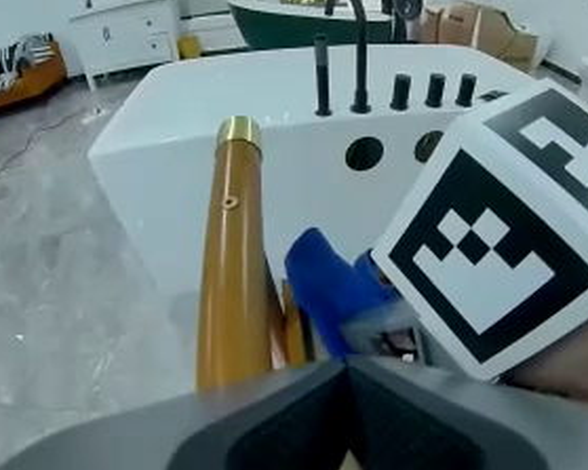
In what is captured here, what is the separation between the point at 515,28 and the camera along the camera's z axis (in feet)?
6.748

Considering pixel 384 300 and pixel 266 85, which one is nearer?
pixel 384 300

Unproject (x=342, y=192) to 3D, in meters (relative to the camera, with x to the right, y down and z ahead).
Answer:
(0.133, -0.116, 0.866)

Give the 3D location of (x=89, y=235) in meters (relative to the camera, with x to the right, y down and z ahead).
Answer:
(-0.912, 0.014, 1.336)

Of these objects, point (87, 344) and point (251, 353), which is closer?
point (251, 353)

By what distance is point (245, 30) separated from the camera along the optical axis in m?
1.968

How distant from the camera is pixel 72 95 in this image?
2707 millimetres

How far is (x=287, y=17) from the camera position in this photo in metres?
1.789

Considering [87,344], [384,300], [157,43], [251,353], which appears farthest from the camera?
[157,43]

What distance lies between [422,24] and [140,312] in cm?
355.7

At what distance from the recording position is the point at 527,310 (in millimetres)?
73

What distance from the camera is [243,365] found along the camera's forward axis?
0.405 ft

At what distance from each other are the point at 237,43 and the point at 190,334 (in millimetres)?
3110

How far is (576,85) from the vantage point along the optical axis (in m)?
2.252

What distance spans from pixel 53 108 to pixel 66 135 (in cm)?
81.5

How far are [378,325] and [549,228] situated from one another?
11.4 cm

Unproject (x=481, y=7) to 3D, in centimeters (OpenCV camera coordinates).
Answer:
(151.9, -190.3, 196.4)

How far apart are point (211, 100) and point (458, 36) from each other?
2.693 meters

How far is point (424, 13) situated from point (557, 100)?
3.701 m

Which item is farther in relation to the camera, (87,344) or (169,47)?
(169,47)

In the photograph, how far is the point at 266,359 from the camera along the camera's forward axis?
127mm

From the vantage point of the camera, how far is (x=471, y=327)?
0.296 feet

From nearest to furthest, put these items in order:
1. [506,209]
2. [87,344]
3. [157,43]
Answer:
[506,209], [87,344], [157,43]
